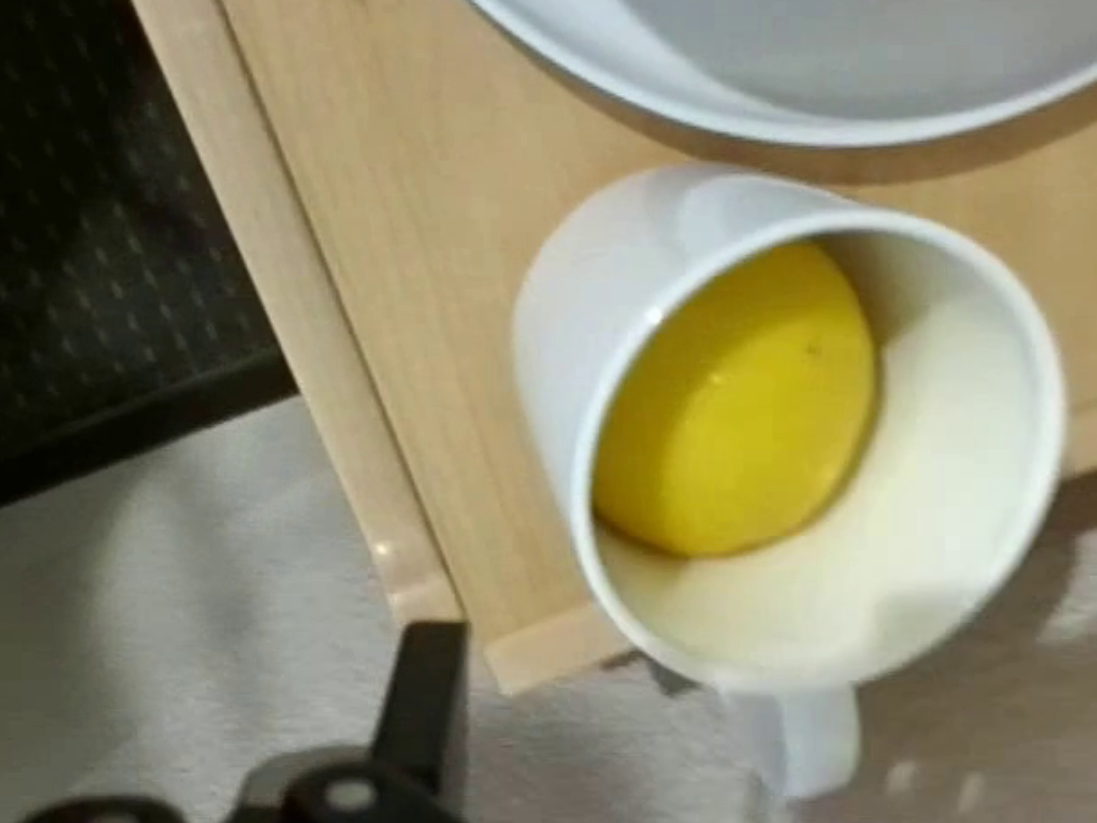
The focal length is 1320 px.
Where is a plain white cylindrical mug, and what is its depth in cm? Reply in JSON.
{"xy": [794, 618], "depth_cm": 27.3}
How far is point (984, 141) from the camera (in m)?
0.320
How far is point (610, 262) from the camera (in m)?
0.257
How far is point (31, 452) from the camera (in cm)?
102.5
